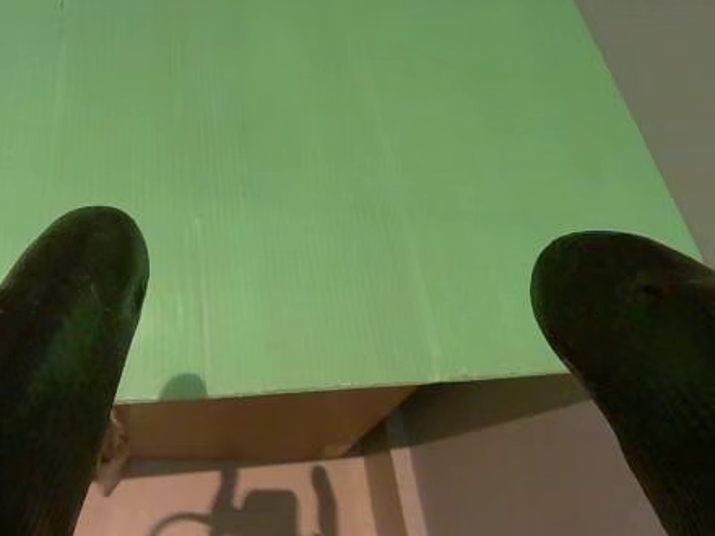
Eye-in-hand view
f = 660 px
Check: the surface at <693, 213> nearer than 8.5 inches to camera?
no
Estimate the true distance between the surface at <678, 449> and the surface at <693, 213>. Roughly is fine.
11 inches
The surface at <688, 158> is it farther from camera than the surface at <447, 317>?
yes
